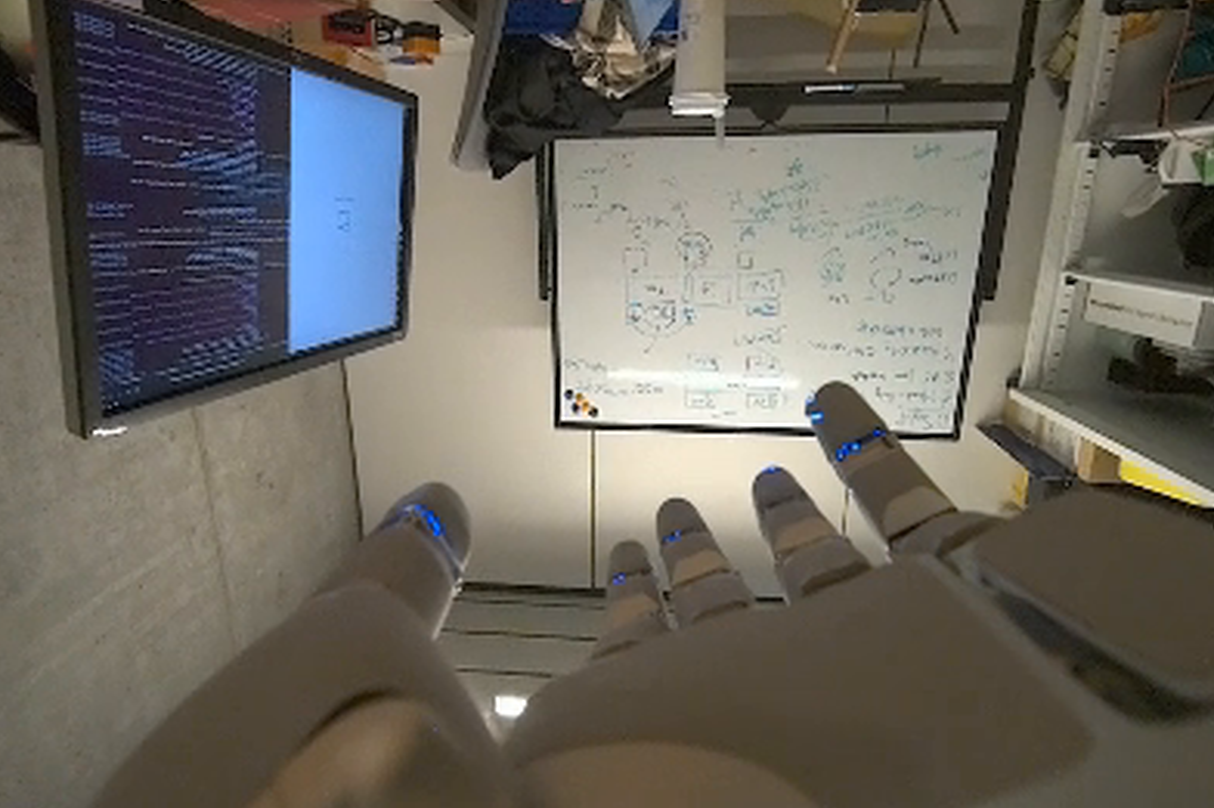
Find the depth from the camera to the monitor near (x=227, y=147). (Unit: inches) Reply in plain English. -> In this image, the depth of the monitor near (x=227, y=147) is roughly 30.0 in.
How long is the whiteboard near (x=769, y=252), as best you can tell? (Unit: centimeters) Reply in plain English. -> Measured along its longest side, the whiteboard near (x=769, y=252) is about 115.8 cm.
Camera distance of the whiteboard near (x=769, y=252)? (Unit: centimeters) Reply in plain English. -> The depth of the whiteboard near (x=769, y=252) is 190.8 cm.
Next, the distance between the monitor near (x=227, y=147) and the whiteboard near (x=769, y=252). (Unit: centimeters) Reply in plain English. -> distance from the monitor near (x=227, y=147) to the whiteboard near (x=769, y=252) is roughly 146.8 cm
